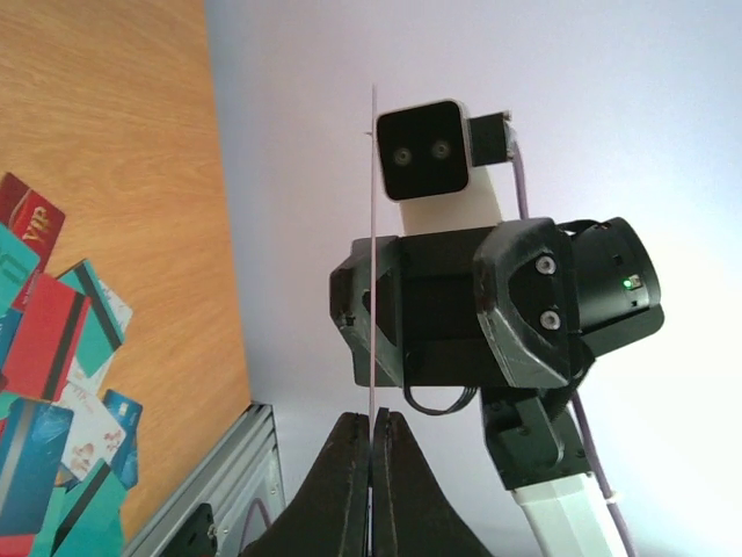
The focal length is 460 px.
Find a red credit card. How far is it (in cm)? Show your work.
Location: (44, 342)
Edges: (26, 395), (67, 287)
Span in pixels = √((67 - 26)² + (395 - 287)²) = 116 px
True span ≈ 8.4 cm
Depth = focal length · true span / span in pixels = 460 · 8.4 / 116 = 33.3 cm
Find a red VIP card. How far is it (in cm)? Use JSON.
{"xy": [29, 215], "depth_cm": 32.7}
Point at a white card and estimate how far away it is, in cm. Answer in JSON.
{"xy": [96, 434], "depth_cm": 38.2}
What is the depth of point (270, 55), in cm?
61.2
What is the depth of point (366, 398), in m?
0.71
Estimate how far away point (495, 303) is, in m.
0.12
